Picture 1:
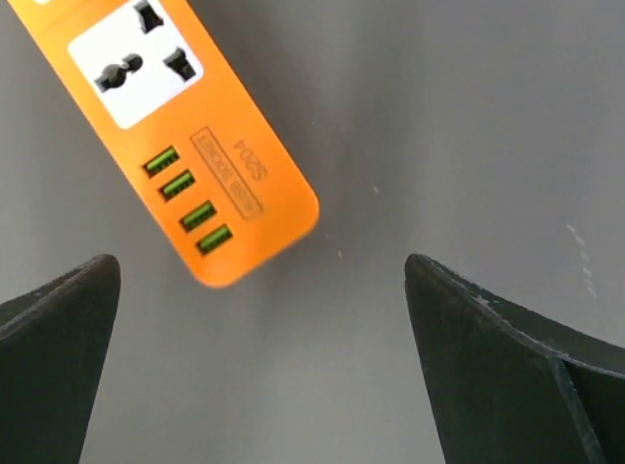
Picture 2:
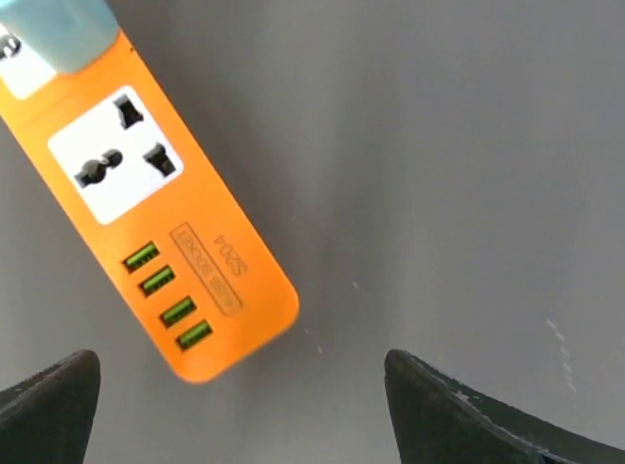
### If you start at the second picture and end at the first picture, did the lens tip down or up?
down

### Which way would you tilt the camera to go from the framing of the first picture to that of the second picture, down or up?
up

